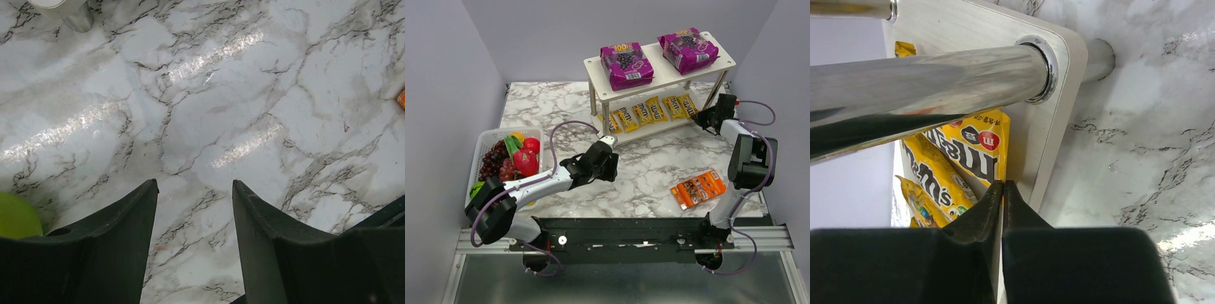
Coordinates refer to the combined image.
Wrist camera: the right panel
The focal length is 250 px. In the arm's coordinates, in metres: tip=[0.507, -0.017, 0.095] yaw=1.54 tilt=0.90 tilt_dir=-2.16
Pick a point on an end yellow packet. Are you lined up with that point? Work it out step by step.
End yellow packet: at (976, 148)
Going straight down, the gripper lands at: (1076, 149)
Gap right in the picture ≈ -0.015 m
Gap up in the picture ≈ 0.023 m
Picture right, in the arm's axes = (cos(yaw), sin(yaw)) = (cos(1.54), sin(1.54)) = (0.031, 1.000)
Picture up, in the arm's axes = (-sin(yaw), cos(yaw)) = (-1.000, 0.031)
Move = gap right × picture right + gap up × picture up = -0.015 × (0.031, 1.000) + 0.023 × (-1.000, 0.031) = (-0.023, -0.014) m
New position = tip + move = (0.507, -0.017) + (-0.023, -0.014) = (0.484, -0.031) m
Distance to move = √((-0.023)² + (-0.014)²) = 0.027 m
Lined up (within 0.02 m)? 0.027 ≥ 0.02, so no
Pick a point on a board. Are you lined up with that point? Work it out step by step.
Board: at (1054, 127)
Going straight down, the gripper lands at: (1076, 149)
Gap right in the picture ≈ 0.024 m (as if seen from straight overhead; perspective puts the point's pixel left of the landing spot)
Gap up in the picture ≈ 0.040 m
Picture right, in the arm's axes = (cos(yaw), sin(yaw)) = (cos(1.54), sin(1.54)) = (0.031, 1.000)
Picture up, in the arm's axes = (-sin(yaw), cos(yaw)) = (-1.000, 0.031)
Move = gap right × picture right + gap up × picture up = 0.024 × (0.031, 1.000) + 0.040 × (-1.000, 0.031) = (-0.039, 0.025) m
New position = tip + move = (0.507, -0.017) + (-0.039, 0.025) = (0.468, 0.008) m
Distance to move = √((-0.039)² + 0.025²) = 0.046 m
Lined up (within 0.02 m)? 0.046 ≥ 0.02, so no
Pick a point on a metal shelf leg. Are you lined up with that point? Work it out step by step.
Metal shelf leg: at (937, 73)
Going straight down, the gripper lands at: (1076, 149)
Gap right in the picture ≈ 0.019 m (as if seen from straight overhead; perspective puts the point's pixel left of the landing spot)
Gap up in the picture ≈ 0.071 m
Picture right, in the arm's axes = (cos(yaw), sin(yaw)) = (cos(1.54), sin(1.54)) = (0.031, 1.000)
Picture up, in the arm's axes = (-sin(yaw), cos(yaw)) = (-1.000, 0.031)
Move = gap right × picture right + gap up × picture up = 0.019 × (0.031, 1.000) + 0.071 × (-1.000, 0.031) = (-0.070, 0.021) m
New position = tip + move = (0.507, -0.017) + (-0.070, 0.021) = (0.437, 0.004) m
Distance to move = √((-0.070)² + 0.021²) = 0.073 m
Lined up (within 0.02 m)? 0.073 ≥ 0.02, so no
